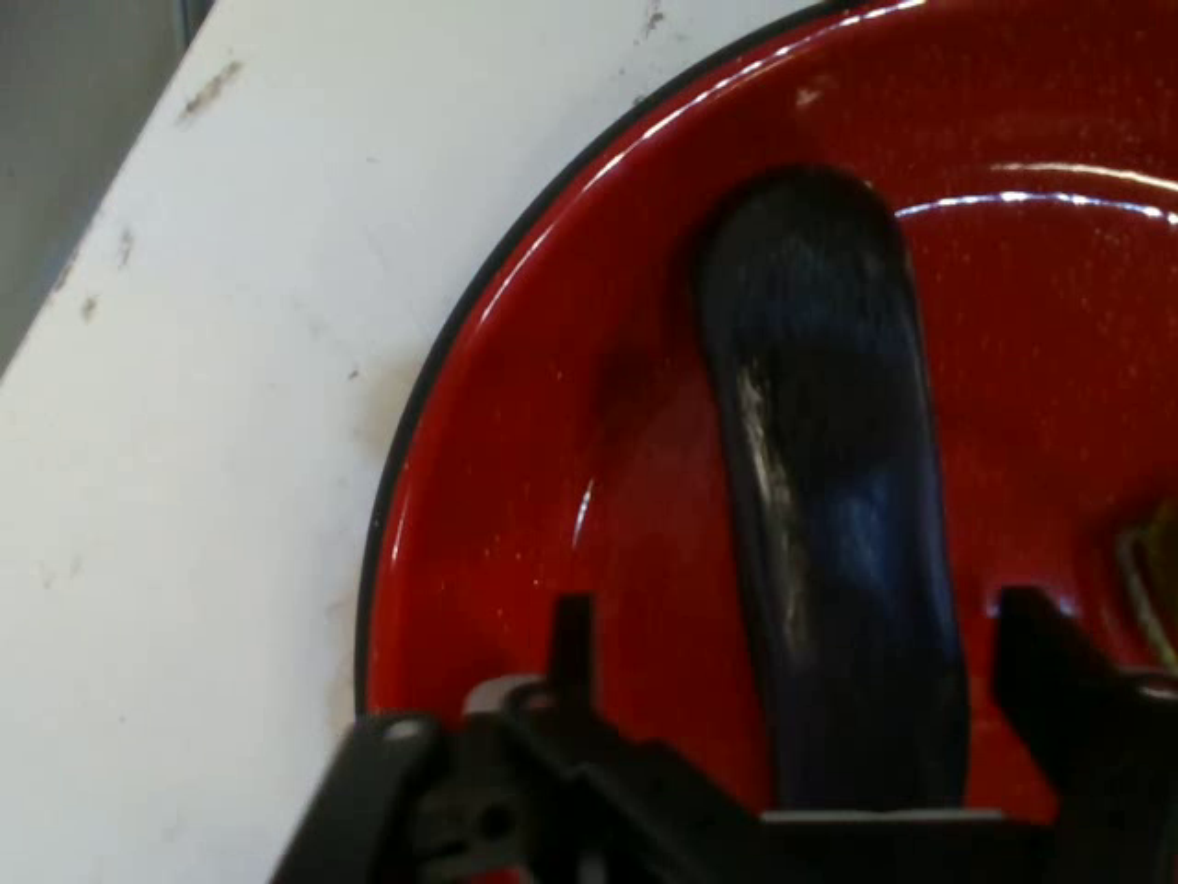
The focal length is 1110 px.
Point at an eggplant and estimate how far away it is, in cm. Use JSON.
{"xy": [829, 500], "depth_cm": 19.2}
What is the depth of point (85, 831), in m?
0.245
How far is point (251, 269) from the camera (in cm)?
24.9
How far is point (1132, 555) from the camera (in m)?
0.207
